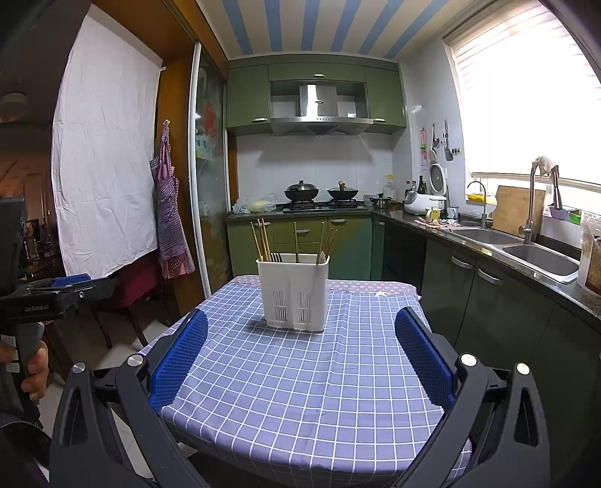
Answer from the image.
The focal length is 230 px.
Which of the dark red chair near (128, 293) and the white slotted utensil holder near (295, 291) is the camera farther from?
dark red chair

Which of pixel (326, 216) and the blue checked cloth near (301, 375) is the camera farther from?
pixel (326, 216)

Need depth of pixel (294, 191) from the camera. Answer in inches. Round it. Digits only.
81

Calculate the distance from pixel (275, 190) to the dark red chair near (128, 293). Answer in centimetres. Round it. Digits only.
176

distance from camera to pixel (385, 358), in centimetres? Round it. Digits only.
37

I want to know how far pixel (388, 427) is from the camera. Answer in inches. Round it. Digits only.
9

